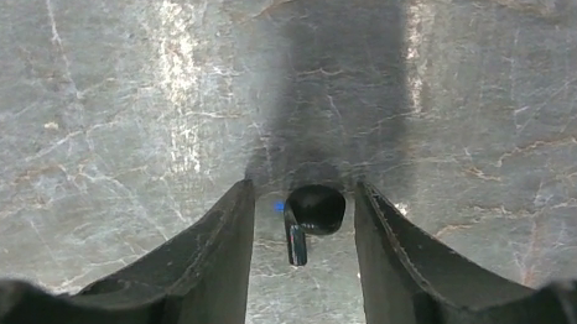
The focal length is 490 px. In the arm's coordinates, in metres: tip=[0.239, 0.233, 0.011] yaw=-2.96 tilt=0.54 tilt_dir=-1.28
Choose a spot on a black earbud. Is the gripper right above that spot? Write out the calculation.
Black earbud: pixel (315, 208)
Where the gripper would land: (304, 193)
Error right in the image: about 0.003 m
Error up in the image: about -0.004 m
Image right, in the arm's axes = (cos(yaw), sin(yaw)) = (cos(-2.96), sin(-2.96)) = (-0.984, -0.181)
Image up, in the arm's axes = (-sin(yaw), cos(yaw)) = (0.181, -0.984)
Move = error right * image right + error up * image up = 0.003 * (-0.984, -0.181) + (-0.004) * (0.181, -0.984) = (-0.004, 0.003) m
Goal = tip + move = (0.239, 0.233) + (-0.004, 0.003) = (0.235, 0.236) m
Length of the move = sqrt((-0.004)^2 + 0.003^2) = 0.005 m
Lined up (within 0.02 m)? 0.005 < 0.02, so yes
